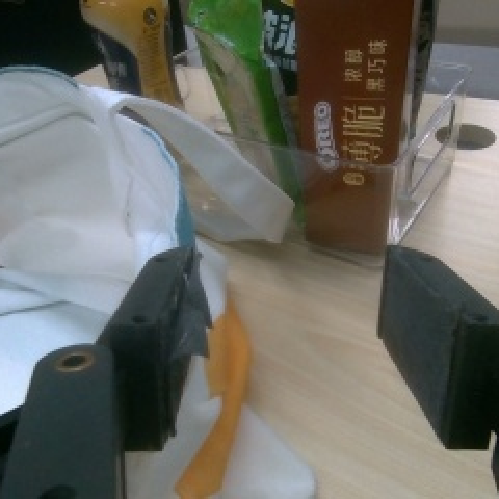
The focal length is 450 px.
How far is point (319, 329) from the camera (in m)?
0.261
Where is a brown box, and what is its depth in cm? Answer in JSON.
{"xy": [354, 34], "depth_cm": 20.8}
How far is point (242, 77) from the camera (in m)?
0.254
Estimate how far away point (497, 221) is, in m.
0.310
